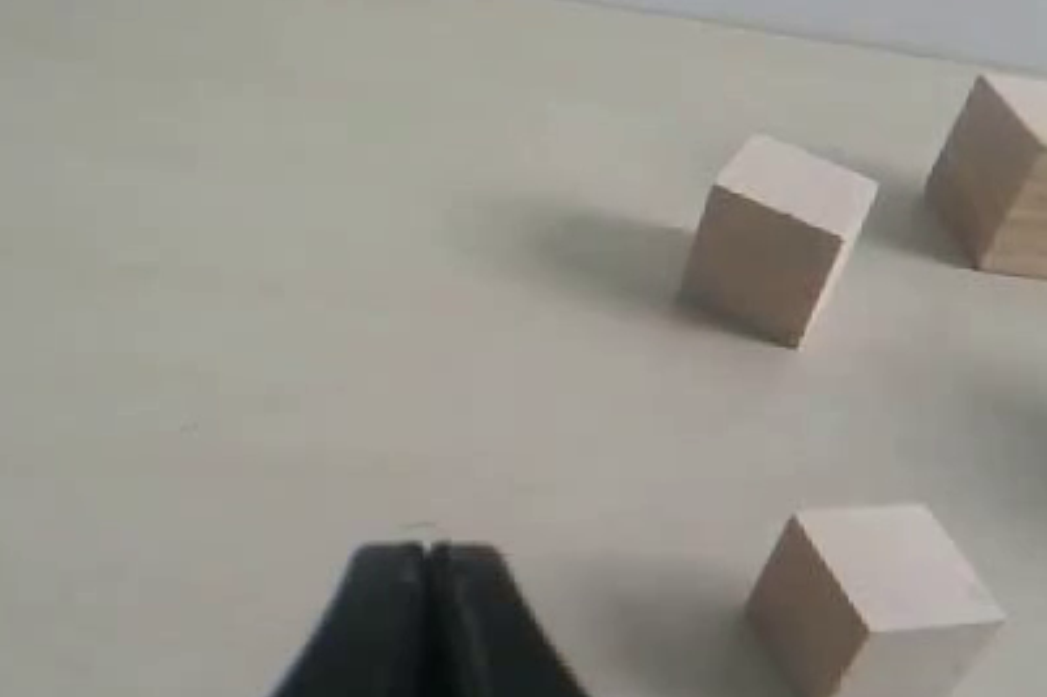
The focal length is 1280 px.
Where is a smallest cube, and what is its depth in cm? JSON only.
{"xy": [875, 612], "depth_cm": 30.9}
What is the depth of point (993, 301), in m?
0.507
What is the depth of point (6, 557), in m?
0.327
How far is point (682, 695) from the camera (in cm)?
32.8
